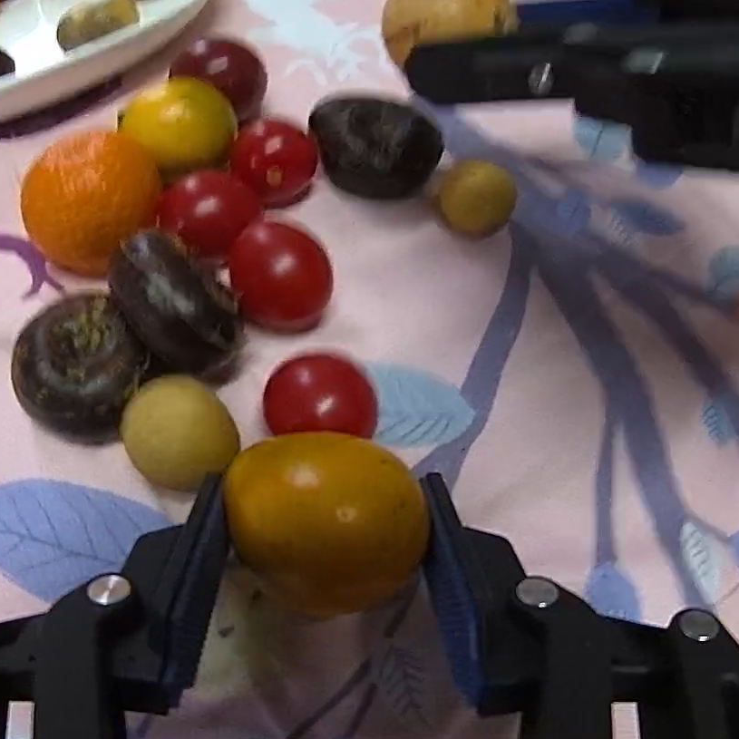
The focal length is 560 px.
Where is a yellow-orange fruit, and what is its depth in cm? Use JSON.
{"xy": [325, 538], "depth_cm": 9.2}
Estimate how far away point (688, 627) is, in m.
0.060
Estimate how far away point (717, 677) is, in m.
0.049
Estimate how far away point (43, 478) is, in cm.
13.4
